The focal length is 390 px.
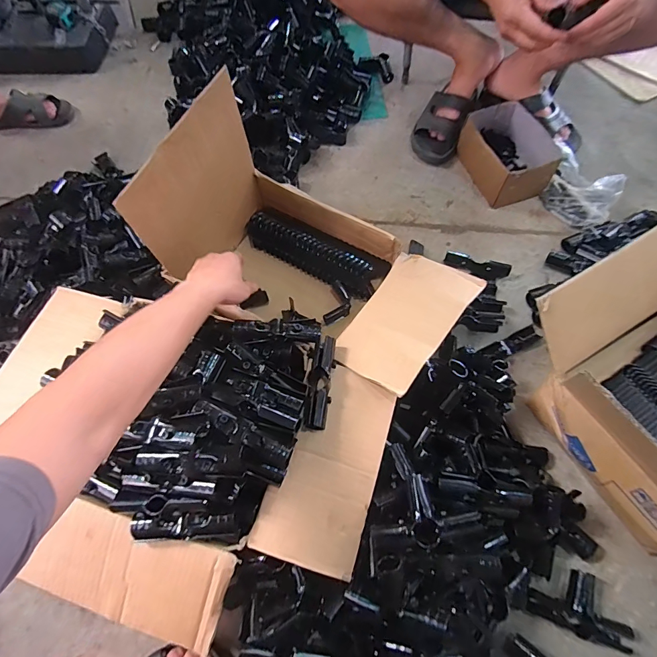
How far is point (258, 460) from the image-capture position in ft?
1.534

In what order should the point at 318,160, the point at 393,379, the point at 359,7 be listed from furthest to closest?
1. the point at 318,160
2. the point at 359,7
3. the point at 393,379

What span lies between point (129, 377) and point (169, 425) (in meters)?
0.151

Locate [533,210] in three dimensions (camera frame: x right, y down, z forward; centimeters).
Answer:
(44.7, -25.6, 85.7)

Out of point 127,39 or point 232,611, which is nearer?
point 232,611

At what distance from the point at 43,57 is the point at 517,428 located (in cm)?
143.8

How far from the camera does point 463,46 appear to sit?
0.882 m

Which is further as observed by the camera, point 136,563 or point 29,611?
point 29,611

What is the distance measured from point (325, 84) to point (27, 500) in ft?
3.368

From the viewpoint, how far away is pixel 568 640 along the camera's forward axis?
1.788ft

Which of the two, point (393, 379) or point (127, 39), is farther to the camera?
point (127, 39)

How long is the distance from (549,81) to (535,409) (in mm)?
820

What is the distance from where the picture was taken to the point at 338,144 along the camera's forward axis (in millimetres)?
954

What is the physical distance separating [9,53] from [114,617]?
1331 mm

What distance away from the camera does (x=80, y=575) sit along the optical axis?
521 mm

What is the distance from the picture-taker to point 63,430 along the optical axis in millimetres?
289

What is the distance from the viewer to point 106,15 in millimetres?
1097

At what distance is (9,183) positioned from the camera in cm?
91.0

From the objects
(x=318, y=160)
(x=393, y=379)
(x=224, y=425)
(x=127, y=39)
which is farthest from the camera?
(x=127, y=39)

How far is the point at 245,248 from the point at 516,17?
614 millimetres

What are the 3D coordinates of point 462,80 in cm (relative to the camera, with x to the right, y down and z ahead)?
(30.8, -57.0, 90.4)

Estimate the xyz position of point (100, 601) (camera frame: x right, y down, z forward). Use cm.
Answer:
(-29.7, 35.4, 51.3)

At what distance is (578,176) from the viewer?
2.820ft
